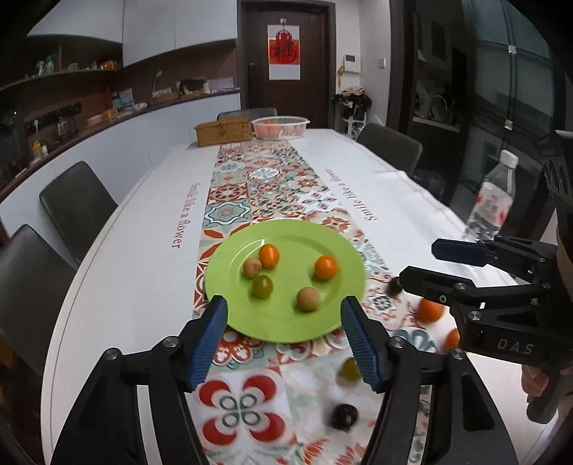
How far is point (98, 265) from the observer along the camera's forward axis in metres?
0.321

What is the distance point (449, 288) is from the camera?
0.322 ft

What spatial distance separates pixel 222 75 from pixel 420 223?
205.0cm

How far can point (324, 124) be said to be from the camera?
2136mm

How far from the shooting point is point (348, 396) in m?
0.177

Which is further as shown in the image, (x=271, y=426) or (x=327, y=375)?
(x=327, y=375)

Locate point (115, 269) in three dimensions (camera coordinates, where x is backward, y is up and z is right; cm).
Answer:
(-31.7, -4.8, -31.0)

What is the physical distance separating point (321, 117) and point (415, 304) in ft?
7.858

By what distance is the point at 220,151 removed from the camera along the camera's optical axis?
2.606ft

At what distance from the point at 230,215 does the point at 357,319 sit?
374 mm

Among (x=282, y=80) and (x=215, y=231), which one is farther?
(x=282, y=80)

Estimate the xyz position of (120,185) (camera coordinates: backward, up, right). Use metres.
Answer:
(-1.114, 0.377, -1.070)

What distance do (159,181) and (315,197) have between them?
495 millimetres

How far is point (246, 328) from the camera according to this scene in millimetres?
225

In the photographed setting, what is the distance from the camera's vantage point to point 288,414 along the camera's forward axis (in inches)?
6.56

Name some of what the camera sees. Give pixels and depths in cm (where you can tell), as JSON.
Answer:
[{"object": "basket", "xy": [281, 127], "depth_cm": 84.3}, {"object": "patterned runner", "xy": [265, 186], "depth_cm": 52.3}, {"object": "water bottle", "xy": [491, 204]}, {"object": "wicker box", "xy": [222, 132], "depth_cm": 85.5}, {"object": "green plate", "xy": [287, 322], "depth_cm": 23.8}, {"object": "long white tabletop", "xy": [136, 250], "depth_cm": 35.3}]

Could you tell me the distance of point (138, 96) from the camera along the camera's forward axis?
1.404m

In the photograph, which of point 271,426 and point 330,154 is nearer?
point 271,426
